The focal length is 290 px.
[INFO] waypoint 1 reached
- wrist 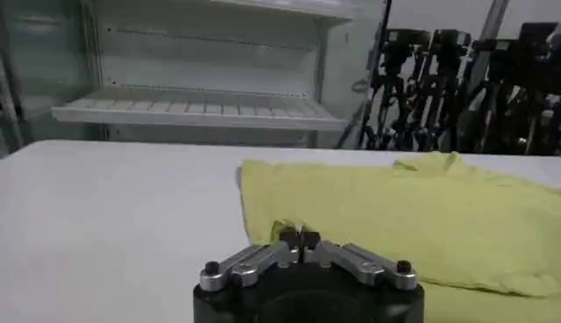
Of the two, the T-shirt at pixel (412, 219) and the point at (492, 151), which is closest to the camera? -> Looks like the T-shirt at pixel (412, 219).
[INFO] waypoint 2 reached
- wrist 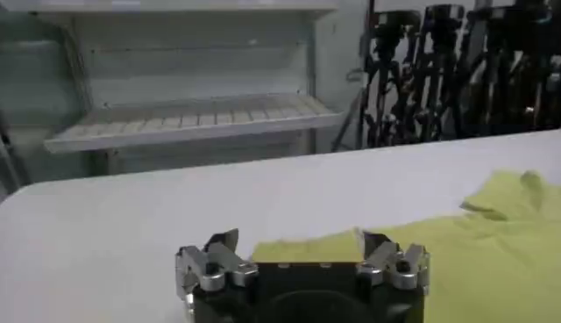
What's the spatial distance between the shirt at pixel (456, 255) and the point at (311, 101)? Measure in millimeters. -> Looks like 965 millimeters.
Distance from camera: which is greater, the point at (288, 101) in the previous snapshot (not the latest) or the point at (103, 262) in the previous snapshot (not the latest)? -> The point at (288, 101) in the previous snapshot (not the latest) is deeper.
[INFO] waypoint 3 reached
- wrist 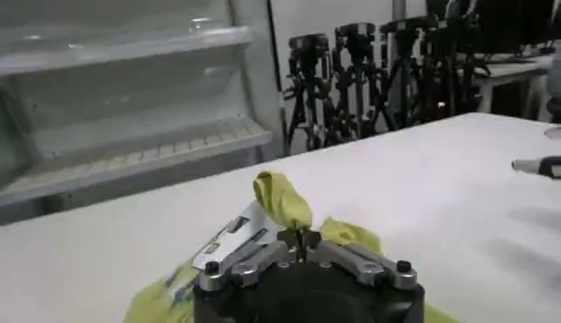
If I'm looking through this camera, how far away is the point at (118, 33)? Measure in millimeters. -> The depth is 1167 millimeters.
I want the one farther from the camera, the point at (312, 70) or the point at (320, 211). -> The point at (312, 70) is farther.
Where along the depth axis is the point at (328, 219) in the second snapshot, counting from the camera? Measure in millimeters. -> 347 millimeters, roughly.
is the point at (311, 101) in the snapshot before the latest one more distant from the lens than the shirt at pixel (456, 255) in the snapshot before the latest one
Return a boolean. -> true
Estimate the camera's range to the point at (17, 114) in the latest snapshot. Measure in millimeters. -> It's about 1108 millimeters away.
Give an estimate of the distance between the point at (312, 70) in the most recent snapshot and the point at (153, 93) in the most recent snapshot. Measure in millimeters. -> About 691 millimeters apart.
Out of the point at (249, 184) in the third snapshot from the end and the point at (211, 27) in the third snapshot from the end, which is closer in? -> That's the point at (249, 184) in the third snapshot from the end.
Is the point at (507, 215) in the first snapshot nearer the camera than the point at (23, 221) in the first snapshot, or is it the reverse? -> The point at (23, 221) in the first snapshot is nearer.
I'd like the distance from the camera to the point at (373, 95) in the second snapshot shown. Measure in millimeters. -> 1192 millimeters, roughly.
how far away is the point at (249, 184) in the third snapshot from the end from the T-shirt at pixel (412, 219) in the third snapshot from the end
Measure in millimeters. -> Roughly 207 millimeters.
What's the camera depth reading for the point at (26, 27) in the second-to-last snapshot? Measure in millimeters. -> I'd estimate 828 millimeters.
